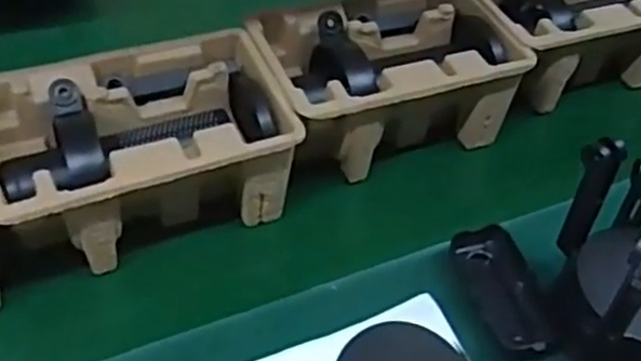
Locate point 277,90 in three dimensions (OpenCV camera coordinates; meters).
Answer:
(-0.034, -0.073, 0.598)

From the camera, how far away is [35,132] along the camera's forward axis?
1.962ft

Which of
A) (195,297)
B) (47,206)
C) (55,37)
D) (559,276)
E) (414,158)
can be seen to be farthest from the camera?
(55,37)

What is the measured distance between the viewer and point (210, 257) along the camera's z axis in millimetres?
634

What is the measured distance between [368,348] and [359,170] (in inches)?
7.48

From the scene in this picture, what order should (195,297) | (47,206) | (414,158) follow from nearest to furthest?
1. (47,206)
2. (195,297)
3. (414,158)

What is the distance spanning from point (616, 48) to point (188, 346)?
52.1cm

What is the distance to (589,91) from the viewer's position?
79.0 centimetres

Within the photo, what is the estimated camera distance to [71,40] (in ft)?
2.98

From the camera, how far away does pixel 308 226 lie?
669 millimetres

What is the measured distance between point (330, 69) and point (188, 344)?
0.25 metres

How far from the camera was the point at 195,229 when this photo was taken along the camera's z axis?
629 millimetres

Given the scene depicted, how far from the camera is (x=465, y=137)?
711mm

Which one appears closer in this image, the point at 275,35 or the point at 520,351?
the point at 520,351

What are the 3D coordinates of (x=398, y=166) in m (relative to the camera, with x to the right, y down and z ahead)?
(0.075, -0.013, 0.714)

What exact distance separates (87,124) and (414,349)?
29.6 centimetres

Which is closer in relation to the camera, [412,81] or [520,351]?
[520,351]

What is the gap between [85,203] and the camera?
1.716 feet

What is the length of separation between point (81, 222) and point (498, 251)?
32.1 centimetres

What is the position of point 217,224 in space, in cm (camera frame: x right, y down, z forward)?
(-8.5, 3.6, 63.4)

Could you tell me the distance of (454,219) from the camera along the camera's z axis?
74.2 centimetres

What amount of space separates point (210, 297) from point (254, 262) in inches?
1.84

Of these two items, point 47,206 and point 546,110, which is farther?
point 546,110
